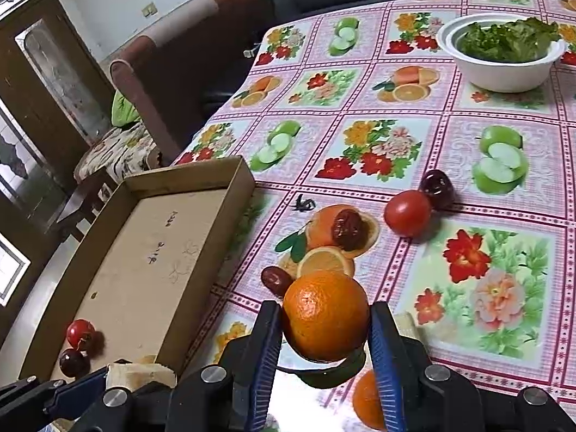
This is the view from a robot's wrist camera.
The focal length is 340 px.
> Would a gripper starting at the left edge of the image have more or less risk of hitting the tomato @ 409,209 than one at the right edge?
Less.
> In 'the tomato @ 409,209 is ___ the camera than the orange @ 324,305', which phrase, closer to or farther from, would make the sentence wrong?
Closer to.
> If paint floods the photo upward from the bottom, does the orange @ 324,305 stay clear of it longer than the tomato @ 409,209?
No.
